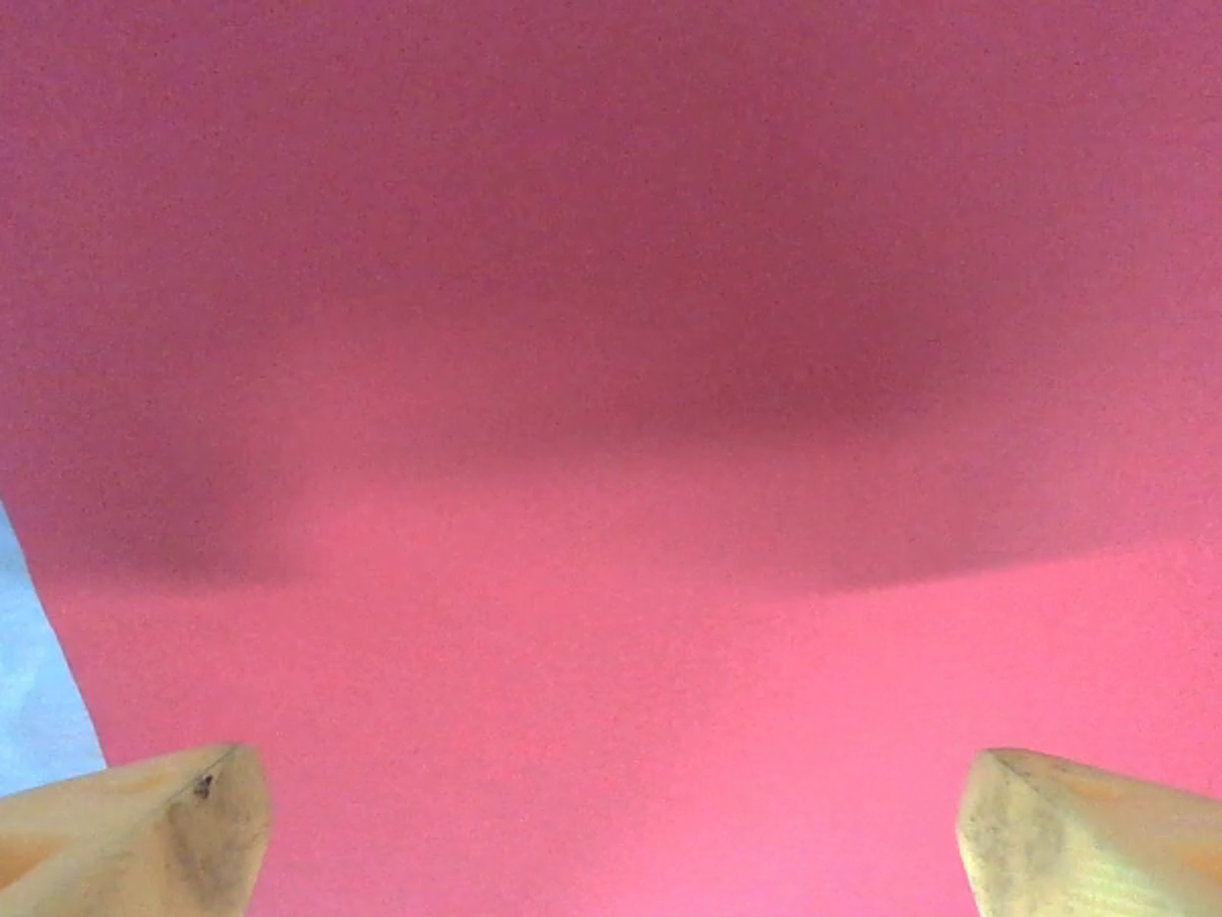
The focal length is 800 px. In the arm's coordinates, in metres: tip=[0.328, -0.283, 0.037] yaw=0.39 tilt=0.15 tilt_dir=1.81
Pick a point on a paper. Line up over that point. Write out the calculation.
Paper: pixel (21, 722)
Going straight down, the gripper lands at: (608, 633)
Gap right in the image ~ -0.093 m
Gap up in the image ~ -0.018 m
Image right, in the arm's axes = (cos(yaw), sin(yaw)) = (cos(0.39), sin(0.39)) = (0.925, 0.380)
Image up, in the arm's axes = (-sin(yaw), cos(yaw)) = (-0.380, 0.925)
Move = gap right * image right + gap up * image up = -0.093 * (0.925, 0.380) + (-0.018) * (-0.380, 0.925) = (-0.079, -0.052) m
Target = tip + move = (0.328, -0.283) + (-0.079, -0.052) = (0.249, -0.335) m
Length of the move = sqrt((-0.079)**2 + (-0.052)**2) = 0.095 m
Lined up to begin with (within 0.02 m)? 0.095 >= 0.02, so no
